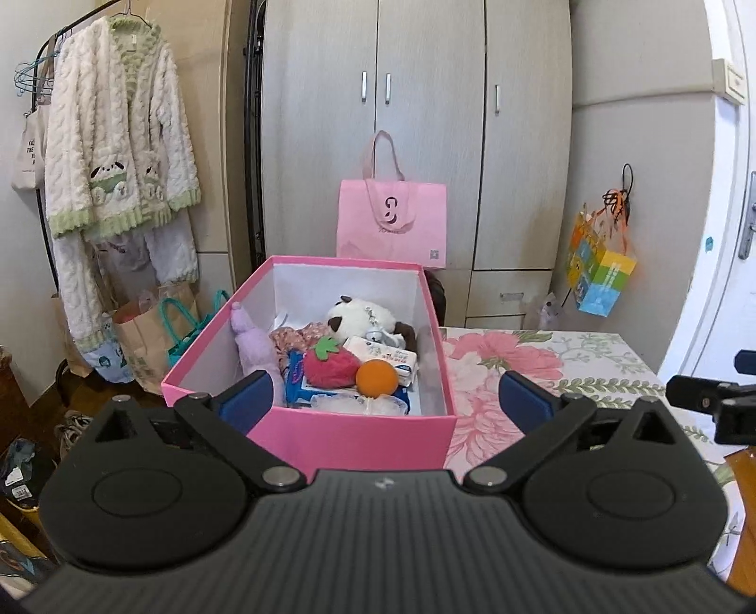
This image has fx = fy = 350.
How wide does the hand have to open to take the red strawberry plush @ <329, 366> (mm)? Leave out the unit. 57
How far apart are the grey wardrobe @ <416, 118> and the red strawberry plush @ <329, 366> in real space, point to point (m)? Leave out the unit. 0.910
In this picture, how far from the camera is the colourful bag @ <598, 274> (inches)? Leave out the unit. 31.5
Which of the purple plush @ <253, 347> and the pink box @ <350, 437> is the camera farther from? purple plush
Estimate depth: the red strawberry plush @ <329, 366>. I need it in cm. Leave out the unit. 32.6
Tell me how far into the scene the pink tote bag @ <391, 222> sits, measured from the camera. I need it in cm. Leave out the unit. 99.9
